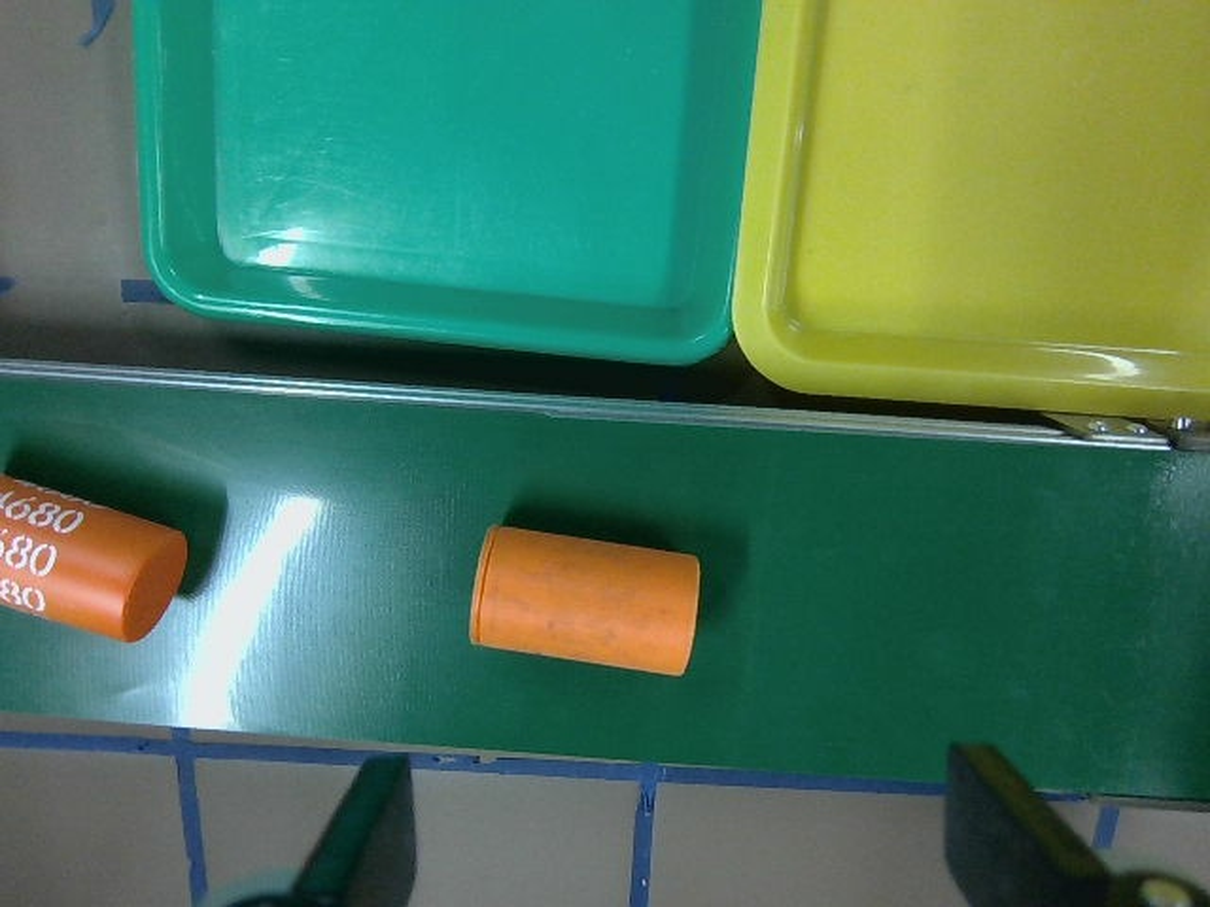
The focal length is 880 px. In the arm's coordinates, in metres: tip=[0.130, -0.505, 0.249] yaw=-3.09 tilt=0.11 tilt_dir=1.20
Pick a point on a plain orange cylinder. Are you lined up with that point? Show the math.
Plain orange cylinder: at (560, 596)
Where the gripper would land: (661, 504)
Gap right in the picture ≈ -0.036 m
Gap up in the picture ≈ -0.024 m
Picture right, in the arm's axes = (cos(yaw), sin(yaw)) = (cos(-3.09), sin(-3.09)) = (-0.999, -0.052)
Picture up, in the arm's axes = (-sin(yaw), cos(yaw)) = (0.052, -0.999)
Move = gap right × picture right + gap up × picture up = -0.036 × (-0.999, -0.052) + (-0.024) × (0.052, -0.999) = (0.035, 0.026) m
Target = tip + move = (0.130, -0.505) + (0.035, 0.026) = (0.165, -0.479) m
Distance to move = √(0.035² + 0.026²) = 0.044 m
Lined up (within 0.02 m)? 0.044 ≥ 0.02, so no
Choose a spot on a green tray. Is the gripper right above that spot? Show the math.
Green tray: at (456, 171)
Where the gripper would land: (661, 504)
Gap right in the picture ≈ -0.085 m
Gap up in the picture ≈ 0.132 m
Picture right, in the arm's axes = (cos(yaw), sin(yaw)) = (cos(-3.09), sin(-3.09)) = (-0.999, -0.052)
Picture up, in the arm's axes = (-sin(yaw), cos(yaw)) = (0.052, -0.999)
Move = gap right × picture right + gap up × picture up = -0.085 × (-0.999, -0.052) + 0.132 × (0.052, -0.999) = (0.092, -0.127) m
Target = tip + move = (0.130, -0.505) + (0.092, -0.127) = (0.222, -0.632) m
Distance to move = √(0.092² + (-0.127)²) = 0.157 m
Lined up (within 0.02 m)? 0.157 ≥ 0.02, so no
